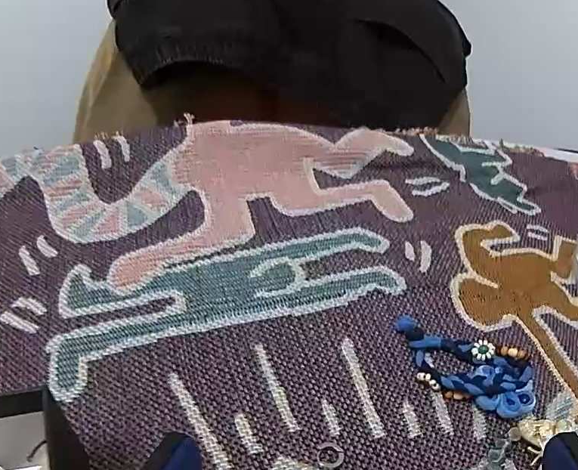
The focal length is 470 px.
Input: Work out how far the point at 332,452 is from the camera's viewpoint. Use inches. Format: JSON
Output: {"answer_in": 7.9}
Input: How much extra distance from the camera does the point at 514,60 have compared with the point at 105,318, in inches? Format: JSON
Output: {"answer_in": 31.5}
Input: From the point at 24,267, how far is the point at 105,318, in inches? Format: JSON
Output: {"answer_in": 3.1}
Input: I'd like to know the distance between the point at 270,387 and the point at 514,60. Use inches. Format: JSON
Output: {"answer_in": 44.9}
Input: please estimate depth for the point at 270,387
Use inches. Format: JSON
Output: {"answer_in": 8.9}
